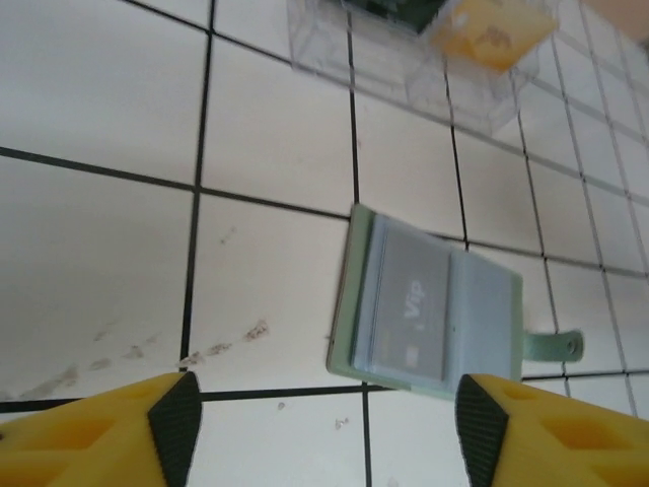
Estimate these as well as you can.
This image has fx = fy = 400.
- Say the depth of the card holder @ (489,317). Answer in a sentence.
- The distance from the camera to the card holder @ (489,317) comes out to 28.1 cm.
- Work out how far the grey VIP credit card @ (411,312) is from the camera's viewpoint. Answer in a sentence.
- Seen from the camera, the grey VIP credit card @ (411,312) lies at a depth of 24.4 cm.
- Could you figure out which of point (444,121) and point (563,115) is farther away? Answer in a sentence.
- Between point (444,121) and point (563,115), the more distant from the lens is point (563,115).
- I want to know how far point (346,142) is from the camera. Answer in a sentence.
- From the viewpoint of this photo, point (346,142) is 26.4 cm away.
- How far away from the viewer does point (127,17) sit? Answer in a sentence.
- In camera coordinates, point (127,17) has a depth of 20.8 cm.
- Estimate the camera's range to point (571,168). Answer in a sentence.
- The estimated depth of point (571,168) from the camera is 41.7 cm.
